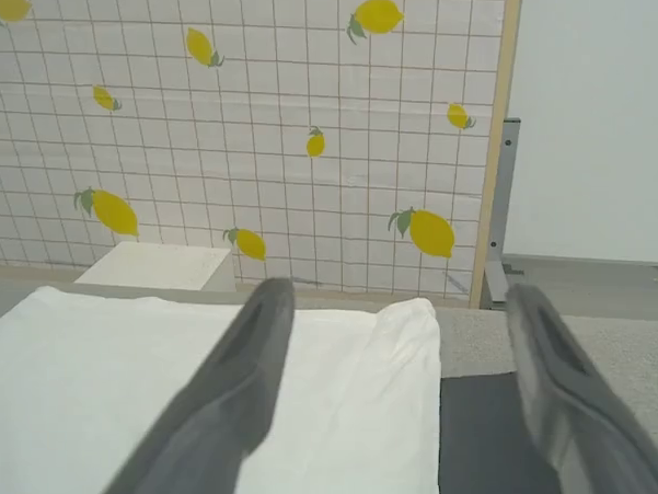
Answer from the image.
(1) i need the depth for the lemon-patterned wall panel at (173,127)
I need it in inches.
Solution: 37.5
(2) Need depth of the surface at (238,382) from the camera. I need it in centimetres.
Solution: 8.1
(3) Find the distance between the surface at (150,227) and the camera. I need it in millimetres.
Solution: 1058
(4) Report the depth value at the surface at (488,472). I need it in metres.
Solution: 0.292
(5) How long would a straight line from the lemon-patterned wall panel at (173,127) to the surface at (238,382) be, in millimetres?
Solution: 935
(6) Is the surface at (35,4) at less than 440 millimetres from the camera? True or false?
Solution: False
